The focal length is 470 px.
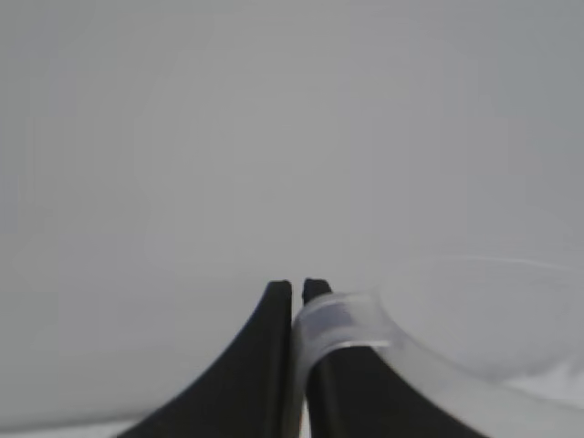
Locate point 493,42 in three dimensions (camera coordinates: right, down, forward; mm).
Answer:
(137, -116, 333)

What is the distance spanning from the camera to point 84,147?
0.312 meters

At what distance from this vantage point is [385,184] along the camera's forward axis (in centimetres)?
34.2

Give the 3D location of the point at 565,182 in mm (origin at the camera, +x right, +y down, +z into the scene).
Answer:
(203, -19, 361)

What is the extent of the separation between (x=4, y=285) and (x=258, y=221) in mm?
178

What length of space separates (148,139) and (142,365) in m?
0.161

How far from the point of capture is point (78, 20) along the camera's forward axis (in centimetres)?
29.6

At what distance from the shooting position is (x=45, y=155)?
0.310 metres

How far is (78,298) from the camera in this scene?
33.2 cm

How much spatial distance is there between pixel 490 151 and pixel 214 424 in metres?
0.332

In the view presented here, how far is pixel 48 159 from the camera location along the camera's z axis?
31.1 centimetres

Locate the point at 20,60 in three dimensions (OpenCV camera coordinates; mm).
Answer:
(-173, -91, 296)

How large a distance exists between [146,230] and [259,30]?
0.510 feet

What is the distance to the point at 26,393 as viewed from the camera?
0.332 metres

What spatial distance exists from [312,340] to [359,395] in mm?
21

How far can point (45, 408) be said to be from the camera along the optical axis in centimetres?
33.3

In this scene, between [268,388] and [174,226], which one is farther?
[174,226]

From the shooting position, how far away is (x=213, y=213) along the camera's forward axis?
329 millimetres

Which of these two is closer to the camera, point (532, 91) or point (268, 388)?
point (268, 388)

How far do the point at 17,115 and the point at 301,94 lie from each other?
183mm
